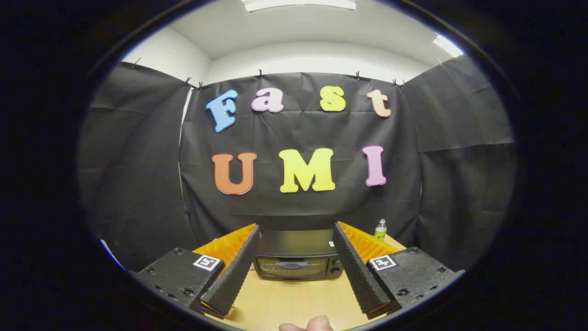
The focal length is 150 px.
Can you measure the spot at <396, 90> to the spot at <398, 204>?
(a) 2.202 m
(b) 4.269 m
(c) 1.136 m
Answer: c
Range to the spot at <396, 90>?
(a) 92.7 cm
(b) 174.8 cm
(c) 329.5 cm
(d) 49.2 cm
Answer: a
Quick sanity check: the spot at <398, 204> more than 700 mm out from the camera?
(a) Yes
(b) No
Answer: a
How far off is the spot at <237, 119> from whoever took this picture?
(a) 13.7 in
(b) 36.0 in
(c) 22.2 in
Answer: b
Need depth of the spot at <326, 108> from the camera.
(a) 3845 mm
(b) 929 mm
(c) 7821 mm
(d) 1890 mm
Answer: b
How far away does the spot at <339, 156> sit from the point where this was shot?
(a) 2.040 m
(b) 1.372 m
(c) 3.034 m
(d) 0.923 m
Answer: d
